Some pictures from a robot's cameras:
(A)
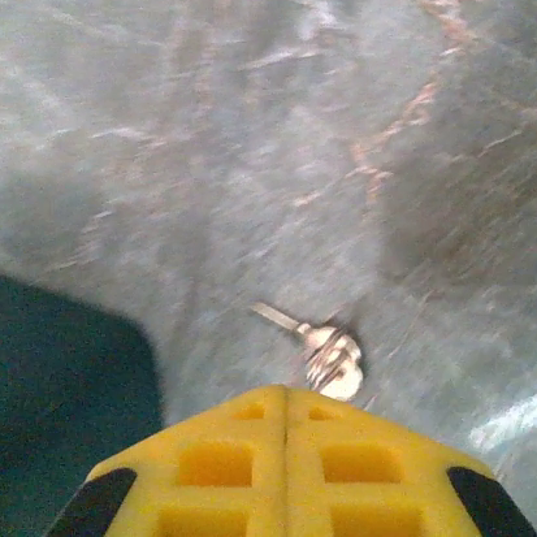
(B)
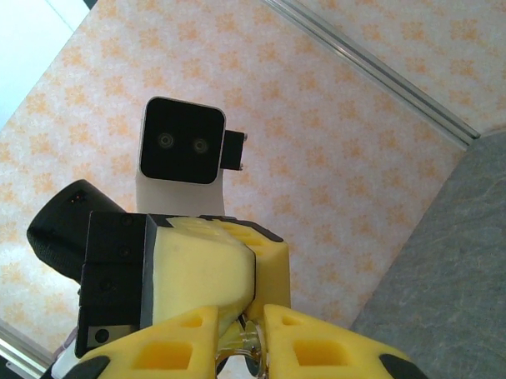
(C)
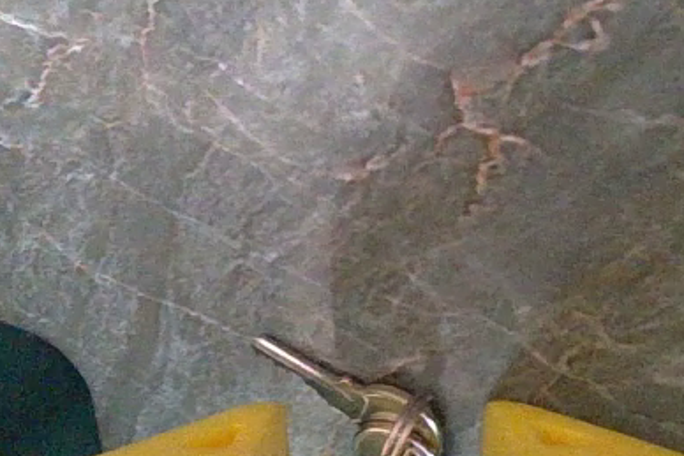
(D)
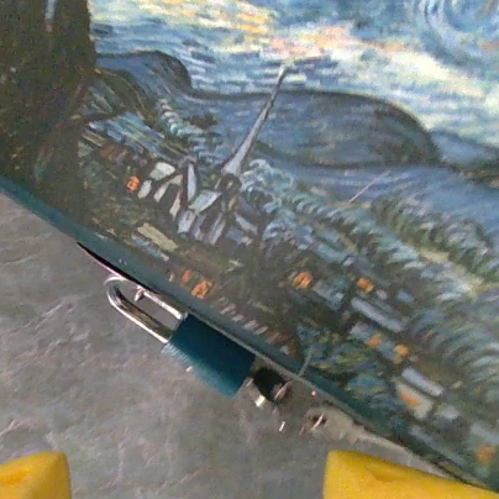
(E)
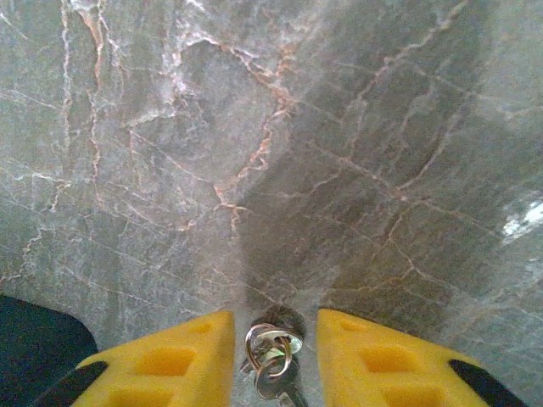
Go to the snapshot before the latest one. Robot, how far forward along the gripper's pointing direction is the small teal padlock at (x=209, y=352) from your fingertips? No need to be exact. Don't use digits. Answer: five centimetres
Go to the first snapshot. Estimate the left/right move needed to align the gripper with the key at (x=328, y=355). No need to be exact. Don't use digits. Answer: one centimetre right
